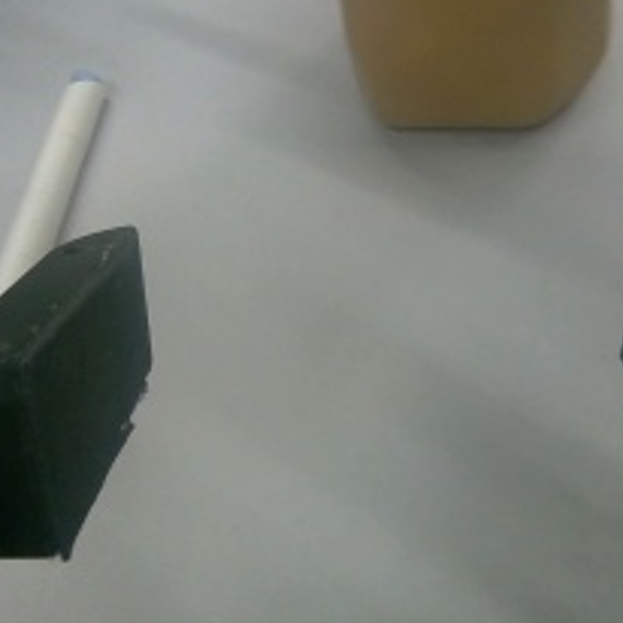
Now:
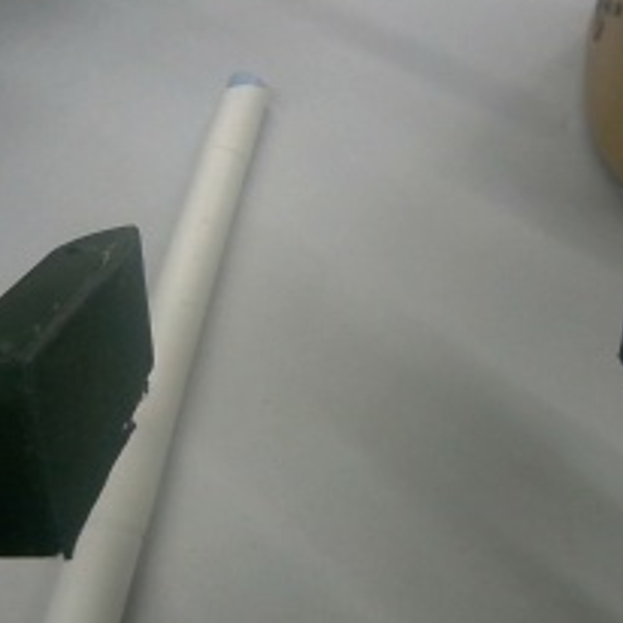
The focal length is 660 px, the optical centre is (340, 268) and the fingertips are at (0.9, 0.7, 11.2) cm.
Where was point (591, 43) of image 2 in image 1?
[341, 14]
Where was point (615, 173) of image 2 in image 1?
[379, 117]
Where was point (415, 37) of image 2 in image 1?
[227, 25]
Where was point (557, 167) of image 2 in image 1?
[337, 119]
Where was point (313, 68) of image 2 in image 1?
[143, 61]
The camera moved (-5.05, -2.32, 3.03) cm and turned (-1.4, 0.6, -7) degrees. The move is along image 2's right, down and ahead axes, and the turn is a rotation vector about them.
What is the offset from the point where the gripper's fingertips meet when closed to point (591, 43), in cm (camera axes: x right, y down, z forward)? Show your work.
Same point in image 1: (341, 14)
Lens distortion: small
Without the rotation = (341, 14) rotated by (1.4, -0.6, 7) degrees = (366, -3)
Shift in x = 366 − 591 = -225 px
Pixels from centre = 366 − 340 = 26 px
Depth = (focal length × move right − pixels from centre × move ahead) / shift = (660 × (-5.05) − 26 × 3.03) / (-225) = (-3333 − 78.78) / (-225) = -3411.78 / (-225) = 15.2 cm
Right of the camera = (x − centre x) × depth / focal length = (591 − 340) × 15.2 / 660 = 5.8 cm
Down from the camera = (y − centre y) × depth / focal length = (43 − 268) × 15.2 / 660 = -5.2 cm
From the fingertips = (right, down, depth) − fingertips = (5.8, -5.2, 15.2) − (0.9, 0.7, 11.2) = (4.9, -5.9, 4.0) cm
Between the fingers? no
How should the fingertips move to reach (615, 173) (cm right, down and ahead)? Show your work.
Same point in image 1: (379, 117)
Lens distortion: small
Without the rotation = (379, 117) rotated by (1.4, -0.6, 7) degrees = (391, 106)
Shift in x = 391 − 615 = -224 px
Pixels from centre = 391 − 340 = 51 px
Depth = (focal length × move right − pixels from centre × move ahead) / shift = (660 × (-5.05) − 51 × 3.03) / (-224) = (-3333 − 154.53) / (-224) = -3487.53 / (-224) = 15.6 cm
Right of the camera = (x − centre x) × depth / focal length = (615 − 340) × 15.6 / 660 = 6.5 cm
Down from the camera = (y − centre y) × depth / focal length = (173 − 268) × 15.6 / 660 = -2.2 cm
From the fingertips = (right, down, depth) − fingertips = (6.5, -2.2, 15.6) − (0.9, 0.7, 11.2) = (5.6, -2.9, 4.4) cm
Between the fingers? no
